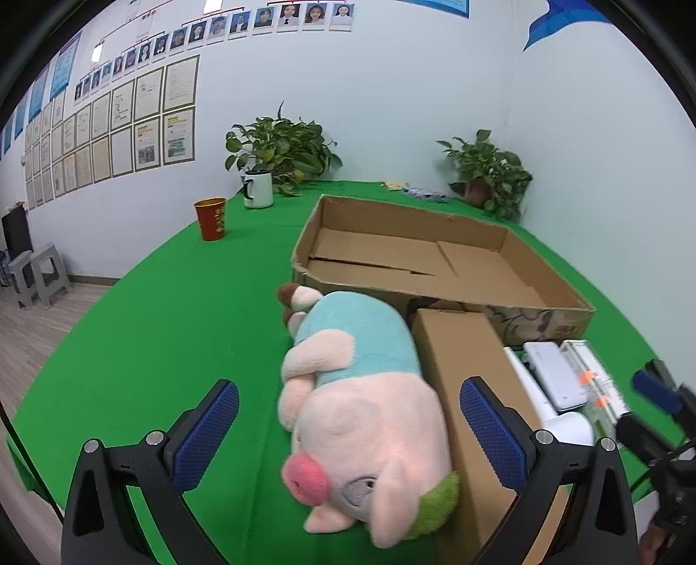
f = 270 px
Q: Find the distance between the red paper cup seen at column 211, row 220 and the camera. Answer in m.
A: 0.503 meters.
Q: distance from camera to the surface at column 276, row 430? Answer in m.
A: 0.195 meters.
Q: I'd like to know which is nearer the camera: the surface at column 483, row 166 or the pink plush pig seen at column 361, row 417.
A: The pink plush pig seen at column 361, row 417.
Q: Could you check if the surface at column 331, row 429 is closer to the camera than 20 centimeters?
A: Yes.
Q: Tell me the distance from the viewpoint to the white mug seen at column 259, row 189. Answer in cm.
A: 73.1 centimeters.
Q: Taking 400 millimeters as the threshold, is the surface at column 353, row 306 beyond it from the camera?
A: No.
